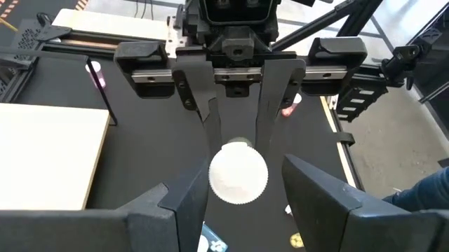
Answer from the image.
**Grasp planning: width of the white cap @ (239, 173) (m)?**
About 0.026 metres.

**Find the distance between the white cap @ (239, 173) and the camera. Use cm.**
The depth is 9.7 centimetres.

